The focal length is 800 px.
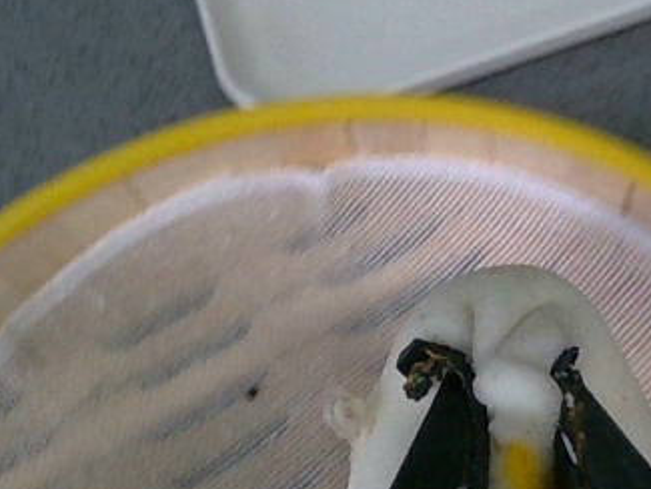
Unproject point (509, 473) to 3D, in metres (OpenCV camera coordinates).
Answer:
(0.019, 0.023, 0.080)

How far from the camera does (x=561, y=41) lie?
25.2 centimetres

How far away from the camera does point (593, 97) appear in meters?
0.245

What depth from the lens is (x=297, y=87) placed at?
0.888 feet

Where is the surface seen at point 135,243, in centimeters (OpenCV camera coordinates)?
(-4.4, 0.0, 19.5)

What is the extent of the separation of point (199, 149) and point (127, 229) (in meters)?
0.027

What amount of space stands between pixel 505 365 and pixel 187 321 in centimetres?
12.1

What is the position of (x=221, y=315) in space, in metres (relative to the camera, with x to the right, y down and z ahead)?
(-0.024, 0.017, 0.195)

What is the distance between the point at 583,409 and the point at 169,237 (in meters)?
0.132

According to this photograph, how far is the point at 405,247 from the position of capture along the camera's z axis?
0.193m

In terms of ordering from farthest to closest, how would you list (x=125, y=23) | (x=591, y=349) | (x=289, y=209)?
1. (x=125, y=23)
2. (x=289, y=209)
3. (x=591, y=349)

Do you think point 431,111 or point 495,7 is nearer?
point 431,111

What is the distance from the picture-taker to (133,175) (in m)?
0.184

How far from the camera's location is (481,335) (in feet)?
0.310

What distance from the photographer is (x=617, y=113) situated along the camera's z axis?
0.786 feet

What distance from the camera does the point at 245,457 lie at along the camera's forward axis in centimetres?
17.8

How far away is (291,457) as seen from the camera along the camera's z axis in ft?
0.576

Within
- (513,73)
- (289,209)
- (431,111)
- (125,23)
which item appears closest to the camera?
(431,111)

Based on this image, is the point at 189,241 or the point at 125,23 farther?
the point at 125,23

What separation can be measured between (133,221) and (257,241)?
0.029 m

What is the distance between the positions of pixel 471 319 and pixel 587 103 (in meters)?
0.168

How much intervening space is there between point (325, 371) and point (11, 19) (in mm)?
219
